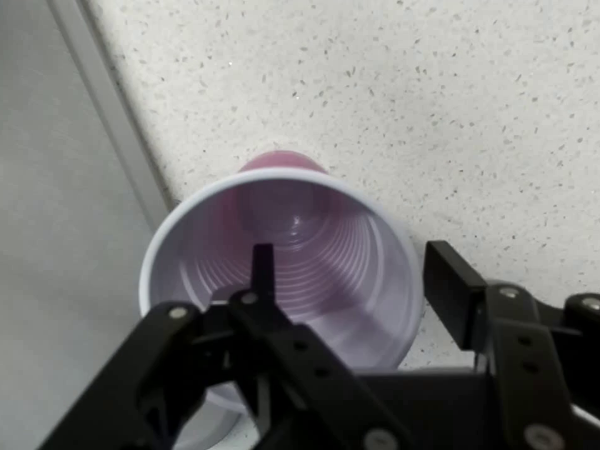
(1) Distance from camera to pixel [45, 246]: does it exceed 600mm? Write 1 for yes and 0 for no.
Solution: 0
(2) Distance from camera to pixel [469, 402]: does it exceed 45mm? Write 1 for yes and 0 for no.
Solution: 1
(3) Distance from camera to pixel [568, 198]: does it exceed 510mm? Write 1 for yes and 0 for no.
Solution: 0
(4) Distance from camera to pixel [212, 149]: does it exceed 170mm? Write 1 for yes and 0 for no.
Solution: 1
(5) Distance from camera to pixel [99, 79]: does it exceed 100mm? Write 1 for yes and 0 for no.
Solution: 1
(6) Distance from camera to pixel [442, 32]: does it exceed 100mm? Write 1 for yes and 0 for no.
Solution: 1
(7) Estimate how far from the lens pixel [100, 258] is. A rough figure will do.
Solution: about 264mm
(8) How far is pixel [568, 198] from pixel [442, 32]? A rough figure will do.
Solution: about 118mm
